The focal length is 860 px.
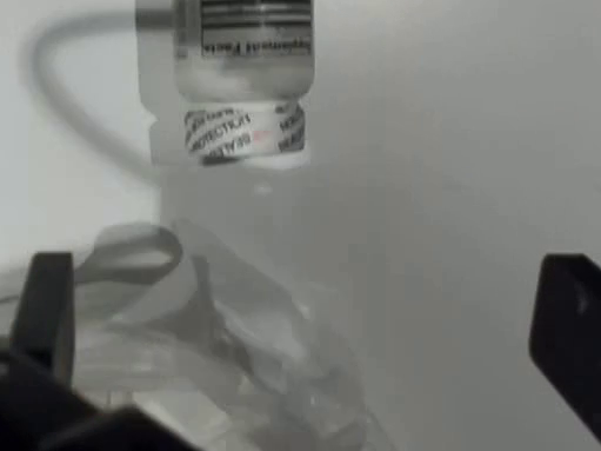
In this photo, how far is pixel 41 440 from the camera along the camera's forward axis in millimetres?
93

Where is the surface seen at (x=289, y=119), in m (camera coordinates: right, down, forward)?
(-0.004, -0.035, 0.286)

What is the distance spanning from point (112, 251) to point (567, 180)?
0.179 metres

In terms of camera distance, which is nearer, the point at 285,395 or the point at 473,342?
the point at 285,395

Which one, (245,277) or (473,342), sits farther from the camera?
(473,342)

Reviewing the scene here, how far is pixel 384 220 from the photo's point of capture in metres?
0.342

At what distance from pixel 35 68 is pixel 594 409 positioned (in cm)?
21.5

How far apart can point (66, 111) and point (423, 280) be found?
153 mm

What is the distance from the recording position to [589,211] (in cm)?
36.5

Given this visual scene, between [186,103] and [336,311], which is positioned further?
[336,311]

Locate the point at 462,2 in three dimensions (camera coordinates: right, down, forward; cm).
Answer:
(5.9, -8.3, 33.0)

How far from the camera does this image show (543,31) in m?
0.342

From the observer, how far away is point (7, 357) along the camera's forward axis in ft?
0.370

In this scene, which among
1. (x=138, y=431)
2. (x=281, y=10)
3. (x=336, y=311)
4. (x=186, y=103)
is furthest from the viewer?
(x=336, y=311)

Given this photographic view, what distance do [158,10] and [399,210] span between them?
0.120 metres

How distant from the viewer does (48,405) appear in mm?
103

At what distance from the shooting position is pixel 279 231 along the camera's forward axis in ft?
1.085

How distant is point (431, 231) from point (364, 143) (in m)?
0.045

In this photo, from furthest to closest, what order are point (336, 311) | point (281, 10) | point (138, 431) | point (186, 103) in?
point (336, 311), point (186, 103), point (281, 10), point (138, 431)

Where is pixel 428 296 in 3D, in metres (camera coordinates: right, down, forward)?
(0.048, 0.027, 0.354)

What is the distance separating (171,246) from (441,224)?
0.347 feet

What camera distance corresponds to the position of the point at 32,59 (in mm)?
291

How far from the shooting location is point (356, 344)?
0.350 metres
